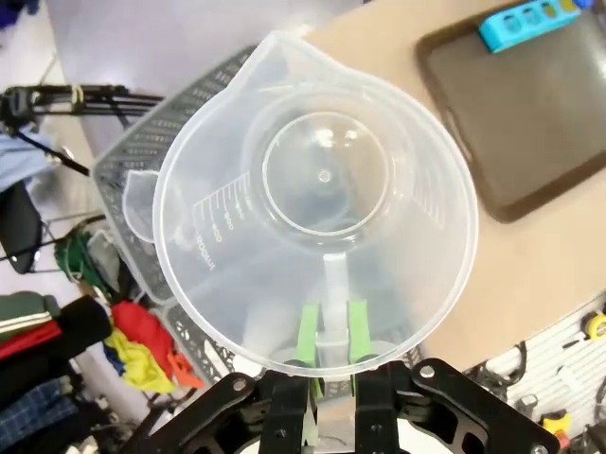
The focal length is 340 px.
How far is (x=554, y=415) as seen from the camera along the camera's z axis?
632mm

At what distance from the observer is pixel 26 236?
122.2 centimetres

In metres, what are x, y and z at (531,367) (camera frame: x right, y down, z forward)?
(0.527, 0.314, 0.634)

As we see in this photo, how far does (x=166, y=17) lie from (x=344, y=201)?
1.673m

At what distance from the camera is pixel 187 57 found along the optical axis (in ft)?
4.454

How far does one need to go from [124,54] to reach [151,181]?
1456 mm

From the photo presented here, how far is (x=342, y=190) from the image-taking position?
0.189 meters

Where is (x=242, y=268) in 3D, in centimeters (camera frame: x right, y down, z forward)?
(-2.6, 1.5, 14.4)

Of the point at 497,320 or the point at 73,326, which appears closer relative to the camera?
the point at 497,320

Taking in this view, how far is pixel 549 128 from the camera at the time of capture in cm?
40.6

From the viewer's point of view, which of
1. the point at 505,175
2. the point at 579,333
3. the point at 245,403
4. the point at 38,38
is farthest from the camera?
the point at 38,38

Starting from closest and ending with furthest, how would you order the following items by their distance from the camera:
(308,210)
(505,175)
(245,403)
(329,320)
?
(245,403) < (329,320) < (308,210) < (505,175)

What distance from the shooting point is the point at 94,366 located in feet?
6.228

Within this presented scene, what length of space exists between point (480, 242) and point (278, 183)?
15.85 inches

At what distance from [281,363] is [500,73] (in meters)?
0.498

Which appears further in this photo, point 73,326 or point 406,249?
point 73,326

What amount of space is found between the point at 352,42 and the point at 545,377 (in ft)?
2.728

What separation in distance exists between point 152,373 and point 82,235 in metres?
0.773

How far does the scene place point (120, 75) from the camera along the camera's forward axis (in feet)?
4.687

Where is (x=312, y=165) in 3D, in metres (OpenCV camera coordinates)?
(0.004, -0.036, 0.184)

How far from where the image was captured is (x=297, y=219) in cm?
19.2

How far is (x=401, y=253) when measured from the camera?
0.143m

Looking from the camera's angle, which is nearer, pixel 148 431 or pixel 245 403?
pixel 245 403
